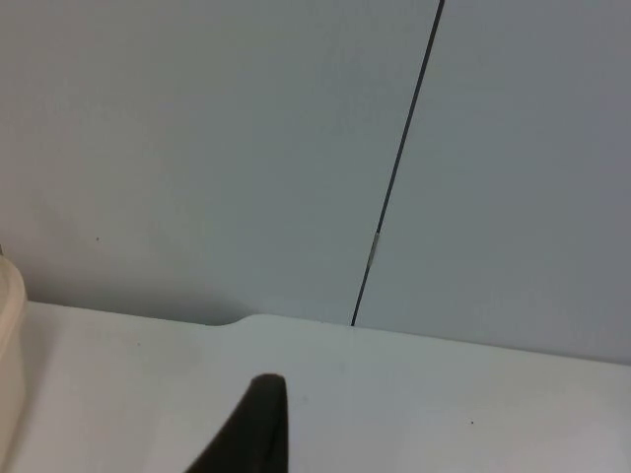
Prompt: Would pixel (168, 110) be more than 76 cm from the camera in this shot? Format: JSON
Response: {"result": false}

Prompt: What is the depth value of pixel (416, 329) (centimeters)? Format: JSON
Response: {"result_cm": 67.4}

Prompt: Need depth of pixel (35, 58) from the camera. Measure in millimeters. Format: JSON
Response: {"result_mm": 479}

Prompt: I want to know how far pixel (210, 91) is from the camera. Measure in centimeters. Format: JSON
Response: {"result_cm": 48.6}

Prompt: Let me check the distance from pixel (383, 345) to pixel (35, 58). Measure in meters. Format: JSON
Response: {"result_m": 0.433}

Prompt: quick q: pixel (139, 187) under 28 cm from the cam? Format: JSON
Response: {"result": false}

